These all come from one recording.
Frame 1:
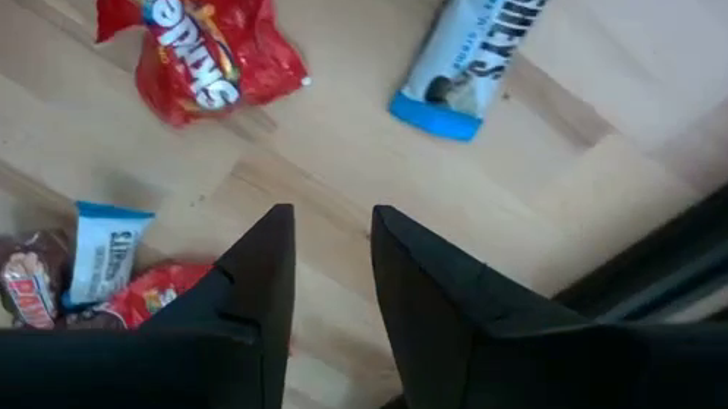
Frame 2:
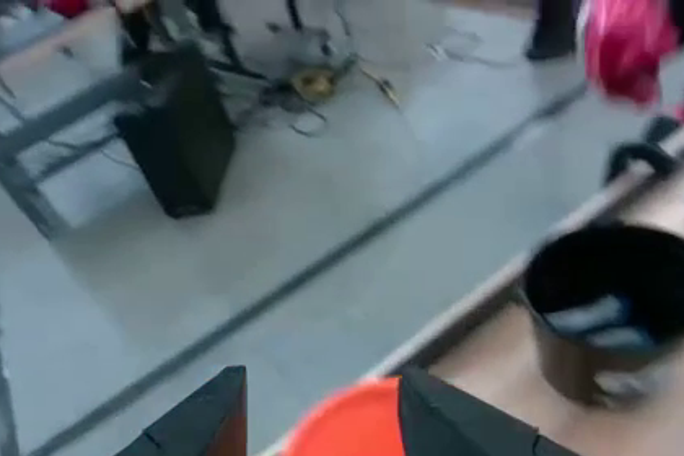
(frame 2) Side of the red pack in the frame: right.
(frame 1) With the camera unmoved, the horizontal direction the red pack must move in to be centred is right.
